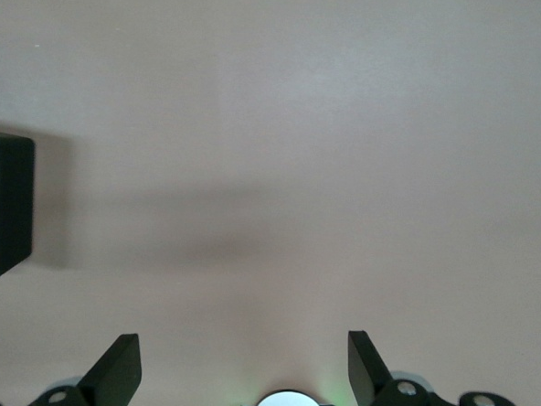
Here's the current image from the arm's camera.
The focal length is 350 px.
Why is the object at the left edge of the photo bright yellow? It isn't yellow; the object at the left edge is black or very dark.
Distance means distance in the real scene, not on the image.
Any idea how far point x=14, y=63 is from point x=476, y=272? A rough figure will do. 892 mm
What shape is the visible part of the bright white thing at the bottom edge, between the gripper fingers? The part in view is a rounded dome shape, like the top of a circle.
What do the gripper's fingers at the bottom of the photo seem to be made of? They look like dark plastic or metal, with lighter round fasteners.
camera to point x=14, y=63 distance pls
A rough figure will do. 597 mm
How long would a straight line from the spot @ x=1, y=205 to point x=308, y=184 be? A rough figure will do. 491 mm
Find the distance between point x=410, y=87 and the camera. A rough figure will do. 581 mm
